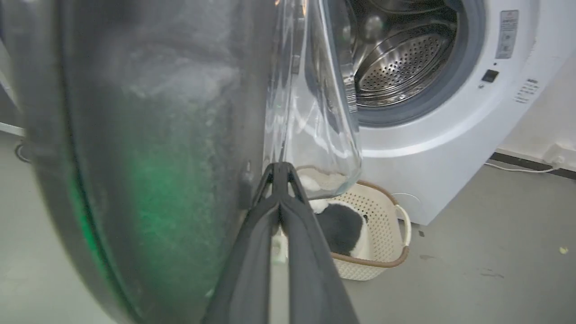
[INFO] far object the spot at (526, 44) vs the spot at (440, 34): The spot at (440, 34).
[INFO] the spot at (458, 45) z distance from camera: 39.7 cm.
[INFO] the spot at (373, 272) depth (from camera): 47.5 cm.
